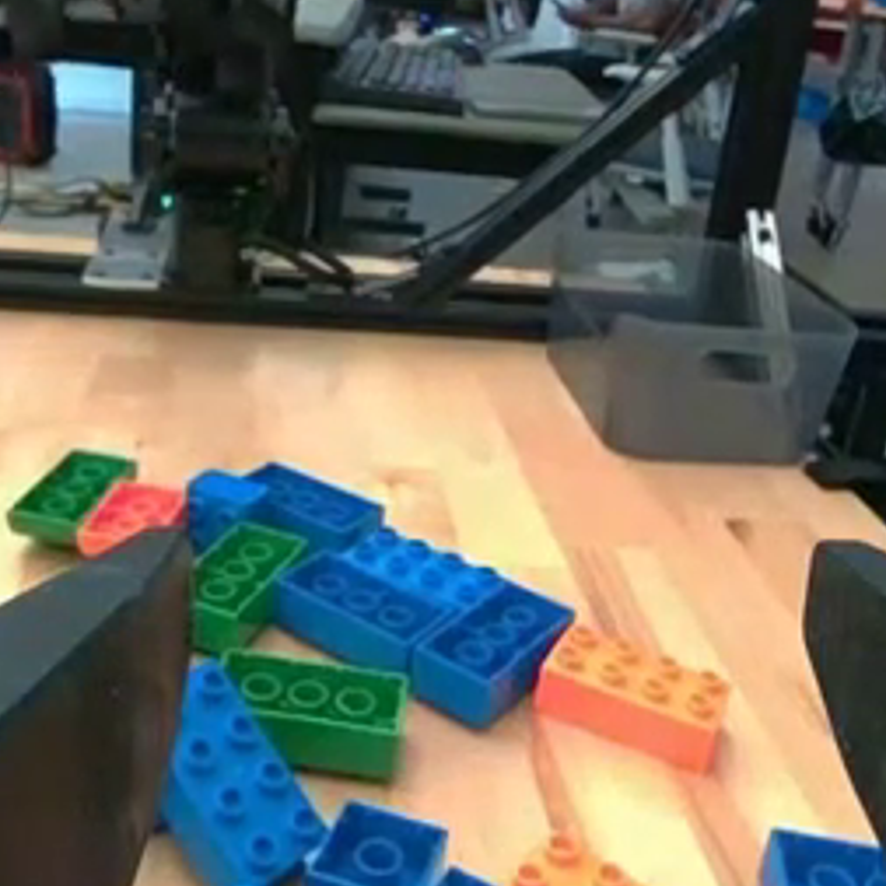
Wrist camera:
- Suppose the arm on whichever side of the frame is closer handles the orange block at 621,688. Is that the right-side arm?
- Yes
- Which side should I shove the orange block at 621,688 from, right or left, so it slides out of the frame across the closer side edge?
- Left
